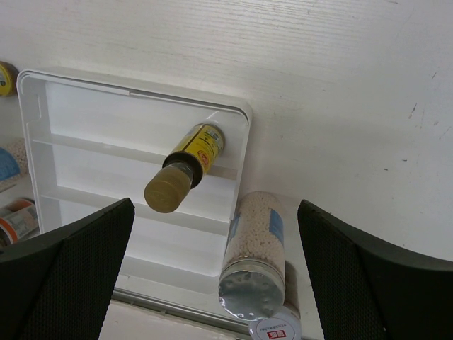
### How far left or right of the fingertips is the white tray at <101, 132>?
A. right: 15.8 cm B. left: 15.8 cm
B.

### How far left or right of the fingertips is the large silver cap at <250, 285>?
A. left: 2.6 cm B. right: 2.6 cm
B.

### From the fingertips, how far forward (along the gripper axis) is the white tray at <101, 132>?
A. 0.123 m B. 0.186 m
B.

